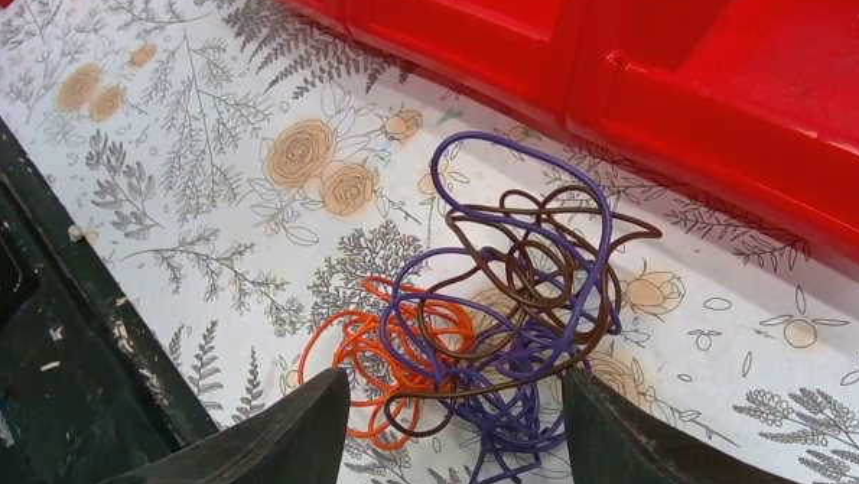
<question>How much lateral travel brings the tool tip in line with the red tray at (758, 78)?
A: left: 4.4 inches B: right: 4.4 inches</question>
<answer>B: right: 4.4 inches</answer>
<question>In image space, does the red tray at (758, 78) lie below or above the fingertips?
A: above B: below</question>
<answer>A: above</answer>
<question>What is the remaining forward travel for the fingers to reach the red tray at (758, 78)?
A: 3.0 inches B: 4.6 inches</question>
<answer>B: 4.6 inches</answer>
